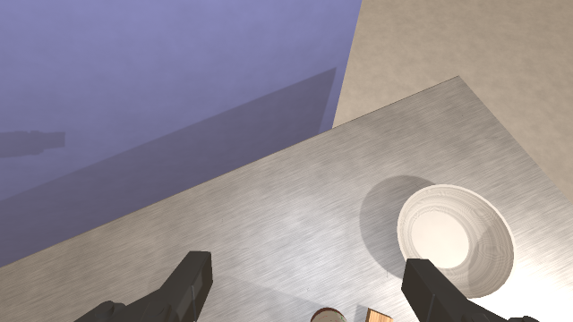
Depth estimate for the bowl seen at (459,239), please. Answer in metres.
0.275 m

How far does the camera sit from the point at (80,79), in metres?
0.423 m

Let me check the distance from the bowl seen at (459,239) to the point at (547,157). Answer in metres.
1.404 m

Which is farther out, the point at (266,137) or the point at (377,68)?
the point at (377,68)

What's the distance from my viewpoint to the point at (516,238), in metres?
0.275 m

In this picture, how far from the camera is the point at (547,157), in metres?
1.153 m

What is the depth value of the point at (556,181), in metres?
1.112 m

